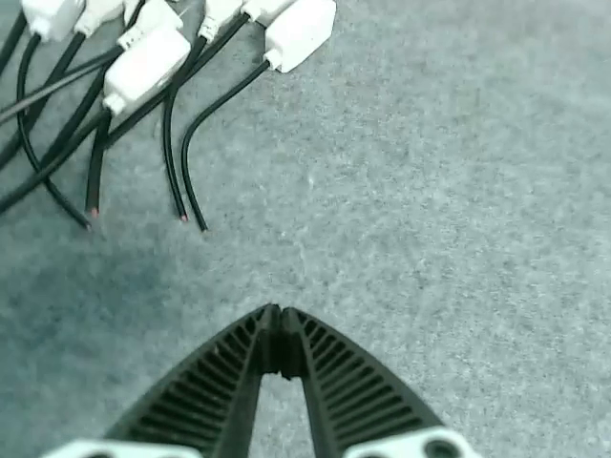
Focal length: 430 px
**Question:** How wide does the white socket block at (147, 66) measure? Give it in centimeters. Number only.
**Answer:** 2.7

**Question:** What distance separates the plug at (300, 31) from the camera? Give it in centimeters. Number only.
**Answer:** 25.8

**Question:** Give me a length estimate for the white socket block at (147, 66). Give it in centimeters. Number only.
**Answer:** 5.9

